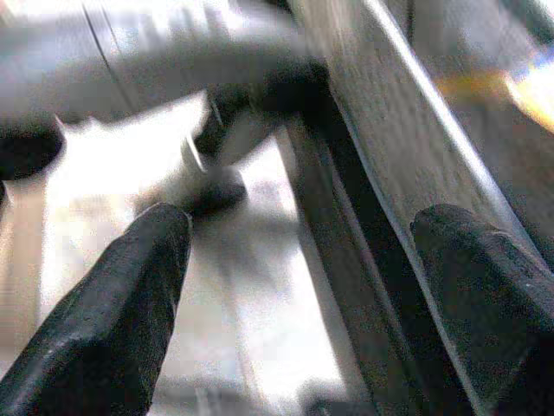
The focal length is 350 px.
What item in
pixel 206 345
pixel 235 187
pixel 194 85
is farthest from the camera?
pixel 235 187

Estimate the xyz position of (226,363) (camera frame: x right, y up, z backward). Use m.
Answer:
(-0.081, -0.244, -0.543)

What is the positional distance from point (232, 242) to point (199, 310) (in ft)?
0.430

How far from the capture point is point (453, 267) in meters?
0.083

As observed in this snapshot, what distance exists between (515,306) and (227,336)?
551 mm

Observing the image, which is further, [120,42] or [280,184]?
[280,184]

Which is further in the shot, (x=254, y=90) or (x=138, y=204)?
(x=138, y=204)

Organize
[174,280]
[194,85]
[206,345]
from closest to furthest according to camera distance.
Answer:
[174,280] → [194,85] → [206,345]

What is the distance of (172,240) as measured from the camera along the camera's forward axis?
8.4 centimetres

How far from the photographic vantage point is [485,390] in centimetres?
7.2

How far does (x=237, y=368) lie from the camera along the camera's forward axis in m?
0.539

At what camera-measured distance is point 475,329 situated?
0.074 meters

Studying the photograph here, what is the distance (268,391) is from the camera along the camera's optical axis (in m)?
0.522

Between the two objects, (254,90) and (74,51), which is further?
(254,90)

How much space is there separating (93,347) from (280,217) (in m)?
0.608

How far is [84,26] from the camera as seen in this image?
269 mm

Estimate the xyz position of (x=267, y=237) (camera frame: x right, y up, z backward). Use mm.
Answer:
(-20, -58, -645)

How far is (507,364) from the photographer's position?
0.065 meters

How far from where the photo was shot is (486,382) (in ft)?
0.235

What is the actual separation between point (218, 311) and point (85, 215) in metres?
0.315

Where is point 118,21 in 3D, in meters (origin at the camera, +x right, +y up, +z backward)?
(-0.127, 0.146, -0.277)

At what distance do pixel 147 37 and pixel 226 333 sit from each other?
0.443 m
